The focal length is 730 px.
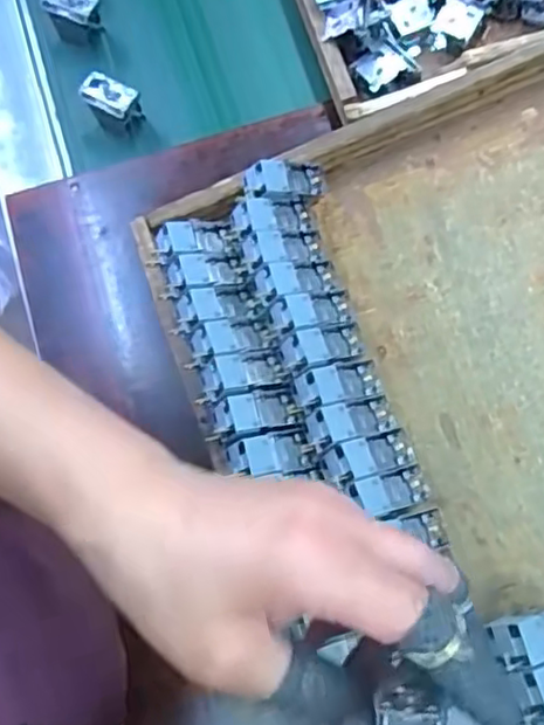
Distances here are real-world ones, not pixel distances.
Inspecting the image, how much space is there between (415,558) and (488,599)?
0.186 meters

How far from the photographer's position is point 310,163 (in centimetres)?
47.8

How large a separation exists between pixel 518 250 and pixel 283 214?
0.154 m

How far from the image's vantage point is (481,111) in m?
0.483

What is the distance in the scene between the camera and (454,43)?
0.529m

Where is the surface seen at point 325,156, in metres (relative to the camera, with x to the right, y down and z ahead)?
(0.038, -0.139, 0.484)

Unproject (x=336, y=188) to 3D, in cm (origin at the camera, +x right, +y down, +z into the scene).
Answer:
(4.7, -12.1, 50.0)

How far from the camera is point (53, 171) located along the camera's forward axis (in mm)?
568

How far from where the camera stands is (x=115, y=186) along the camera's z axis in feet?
1.814

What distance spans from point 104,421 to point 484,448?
0.239 m

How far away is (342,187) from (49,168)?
0.735ft

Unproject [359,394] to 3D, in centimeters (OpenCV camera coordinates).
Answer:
(5.4, 1.9, 43.3)

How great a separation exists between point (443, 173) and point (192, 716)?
14.98 inches

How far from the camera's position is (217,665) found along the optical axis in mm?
249

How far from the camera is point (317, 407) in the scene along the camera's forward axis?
415 millimetres

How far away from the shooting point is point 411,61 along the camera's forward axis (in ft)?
1.685

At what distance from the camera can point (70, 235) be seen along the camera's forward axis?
1.781 feet
